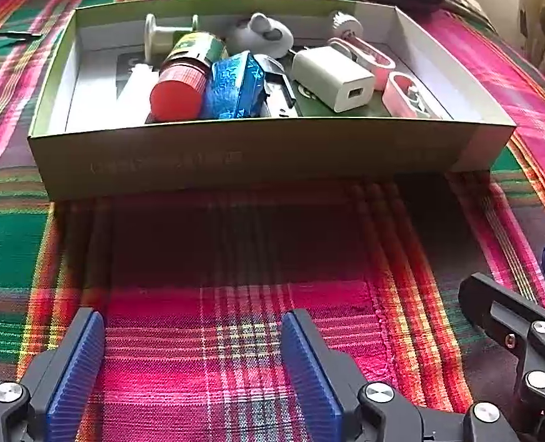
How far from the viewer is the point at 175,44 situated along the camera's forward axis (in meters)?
0.198

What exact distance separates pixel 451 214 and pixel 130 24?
22.6 centimetres

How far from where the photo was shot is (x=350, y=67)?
0.209 metres

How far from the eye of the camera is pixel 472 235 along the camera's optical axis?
0.567 ft

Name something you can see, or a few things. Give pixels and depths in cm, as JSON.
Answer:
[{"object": "plaid cloth", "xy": [209, 293], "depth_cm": 13.2}, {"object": "shallow cardboard tray", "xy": [254, 156], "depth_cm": 15.2}, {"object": "red-capped bottle", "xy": [184, 75], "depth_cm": 16.2}]

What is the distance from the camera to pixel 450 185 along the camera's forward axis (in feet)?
0.631

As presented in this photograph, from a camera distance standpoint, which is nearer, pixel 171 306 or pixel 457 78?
pixel 171 306

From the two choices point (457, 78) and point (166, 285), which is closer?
point (166, 285)

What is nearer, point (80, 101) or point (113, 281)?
point (113, 281)

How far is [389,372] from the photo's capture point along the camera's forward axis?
0.124m

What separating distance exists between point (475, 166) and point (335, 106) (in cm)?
8.9

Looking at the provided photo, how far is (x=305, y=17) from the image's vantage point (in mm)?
252

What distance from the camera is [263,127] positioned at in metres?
0.140

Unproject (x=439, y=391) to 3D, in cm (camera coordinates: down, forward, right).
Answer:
(6.0, 12.2, 6.4)

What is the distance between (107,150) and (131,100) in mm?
59

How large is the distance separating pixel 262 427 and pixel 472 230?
0.446 ft

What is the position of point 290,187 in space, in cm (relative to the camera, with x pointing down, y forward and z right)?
(-1.5, 17.0, 0.8)

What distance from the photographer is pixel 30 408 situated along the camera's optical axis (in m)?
0.062
